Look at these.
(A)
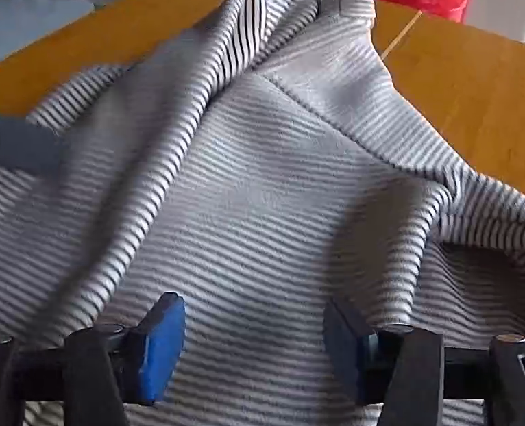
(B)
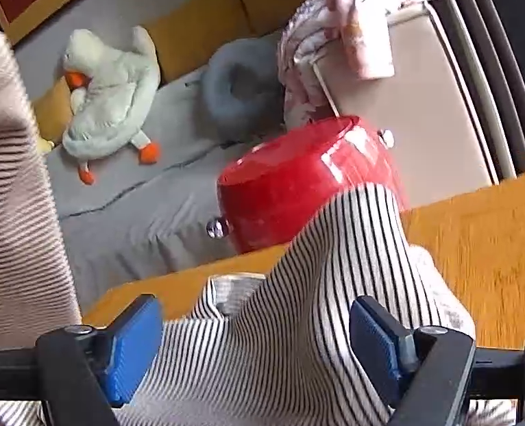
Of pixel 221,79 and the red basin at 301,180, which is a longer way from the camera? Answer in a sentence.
Comparing pixel 221,79 with the red basin at 301,180, the object at greater depth is pixel 221,79.
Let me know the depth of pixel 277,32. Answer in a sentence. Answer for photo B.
The scene depth at pixel 277,32 is 1.542 m.
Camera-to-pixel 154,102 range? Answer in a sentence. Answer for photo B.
The range from the camera to pixel 154,102 is 1.725 m.
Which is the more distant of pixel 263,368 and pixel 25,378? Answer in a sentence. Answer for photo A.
Comparing how far pixel 263,368 and pixel 25,378 are from the camera, the farther is pixel 263,368.
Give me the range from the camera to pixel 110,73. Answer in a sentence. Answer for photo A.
Along the camera's viewing axis, pixel 110,73 is 0.276 m out.
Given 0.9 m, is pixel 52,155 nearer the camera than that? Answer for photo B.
Nope.
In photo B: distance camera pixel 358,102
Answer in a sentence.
Seen from the camera, pixel 358,102 lies at a depth of 0.885 m.
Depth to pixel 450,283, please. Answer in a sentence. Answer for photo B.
The camera is separated from pixel 450,283 by 0.293 m.
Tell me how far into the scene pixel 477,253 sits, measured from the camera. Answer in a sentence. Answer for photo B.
Pixel 477,253 sits 0.308 m from the camera.
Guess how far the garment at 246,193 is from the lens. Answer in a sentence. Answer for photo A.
The camera is separated from the garment at 246,193 by 0.230 m.
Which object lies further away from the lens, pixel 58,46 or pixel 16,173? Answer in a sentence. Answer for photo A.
Of pixel 58,46 and pixel 16,173, the more distant from the viewpoint is pixel 58,46.
